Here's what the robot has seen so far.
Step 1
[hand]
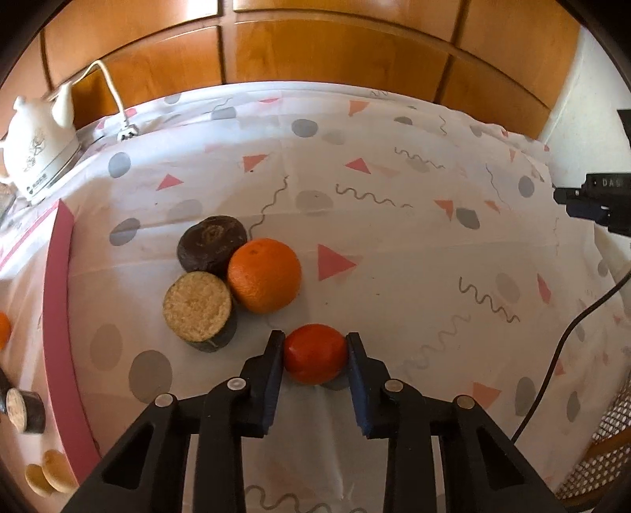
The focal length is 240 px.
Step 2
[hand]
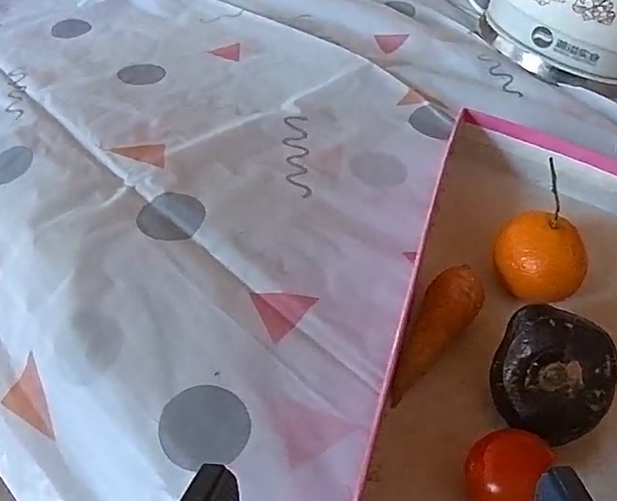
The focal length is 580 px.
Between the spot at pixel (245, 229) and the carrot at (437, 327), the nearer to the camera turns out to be the carrot at (437, 327).
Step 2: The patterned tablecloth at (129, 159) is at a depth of 27.5cm.
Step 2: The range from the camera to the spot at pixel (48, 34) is 37.8cm.
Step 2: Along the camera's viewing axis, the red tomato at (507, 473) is 15.4cm out.
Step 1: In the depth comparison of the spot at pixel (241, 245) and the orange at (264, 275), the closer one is the orange at (264, 275).
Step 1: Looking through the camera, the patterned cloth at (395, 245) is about 16.9cm away.
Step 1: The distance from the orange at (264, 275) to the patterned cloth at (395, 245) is 10.2cm.
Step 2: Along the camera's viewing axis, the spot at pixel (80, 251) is 22.9cm out.
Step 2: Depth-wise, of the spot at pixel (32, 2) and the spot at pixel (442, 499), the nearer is the spot at pixel (442, 499).
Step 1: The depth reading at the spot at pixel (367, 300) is 14.3cm.
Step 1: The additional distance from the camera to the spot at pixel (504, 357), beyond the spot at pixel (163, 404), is 6.5cm.
